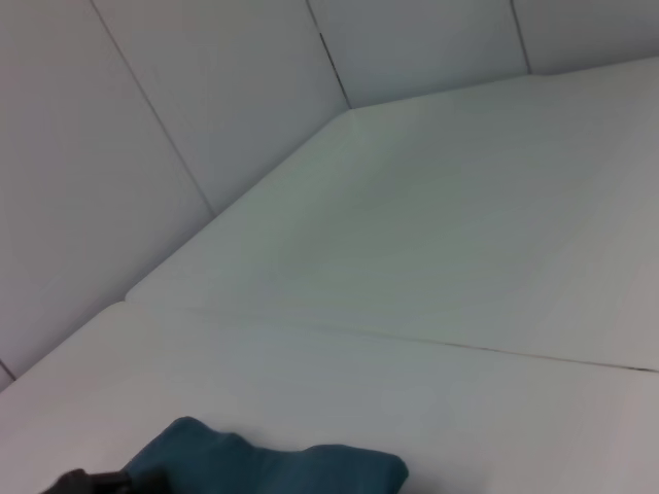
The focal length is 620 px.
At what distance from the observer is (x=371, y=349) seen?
21.25 inches

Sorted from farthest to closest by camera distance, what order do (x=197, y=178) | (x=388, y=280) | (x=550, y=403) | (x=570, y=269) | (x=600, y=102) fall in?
(x=197, y=178) > (x=600, y=102) > (x=388, y=280) > (x=570, y=269) > (x=550, y=403)

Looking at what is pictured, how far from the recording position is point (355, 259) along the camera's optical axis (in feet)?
2.264

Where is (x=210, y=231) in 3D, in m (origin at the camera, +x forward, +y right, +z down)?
(0.966, -0.194, -0.027)

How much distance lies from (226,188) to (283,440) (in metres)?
0.601

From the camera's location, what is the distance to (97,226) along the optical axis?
87.0cm

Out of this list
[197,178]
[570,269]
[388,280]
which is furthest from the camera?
[197,178]

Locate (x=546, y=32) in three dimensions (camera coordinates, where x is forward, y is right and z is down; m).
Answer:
(0.868, 0.290, -0.298)

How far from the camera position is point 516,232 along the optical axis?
23.59 inches

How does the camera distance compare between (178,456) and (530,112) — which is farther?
(530,112)

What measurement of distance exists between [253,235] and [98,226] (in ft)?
0.701

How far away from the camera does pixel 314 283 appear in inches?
26.96

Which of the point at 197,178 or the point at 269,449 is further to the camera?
the point at 197,178

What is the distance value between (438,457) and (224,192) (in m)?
0.694

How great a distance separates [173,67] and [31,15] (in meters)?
0.203

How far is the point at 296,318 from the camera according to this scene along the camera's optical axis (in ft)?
2.094

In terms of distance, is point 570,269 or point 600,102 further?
point 600,102

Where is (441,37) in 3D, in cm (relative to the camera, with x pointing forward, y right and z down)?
(96.7, 16.2, -32.5)

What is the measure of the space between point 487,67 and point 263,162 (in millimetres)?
394

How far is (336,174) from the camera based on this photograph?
94.2 centimetres

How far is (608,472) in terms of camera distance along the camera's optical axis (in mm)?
353

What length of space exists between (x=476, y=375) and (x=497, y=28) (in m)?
0.619

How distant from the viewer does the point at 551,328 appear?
46.9 centimetres
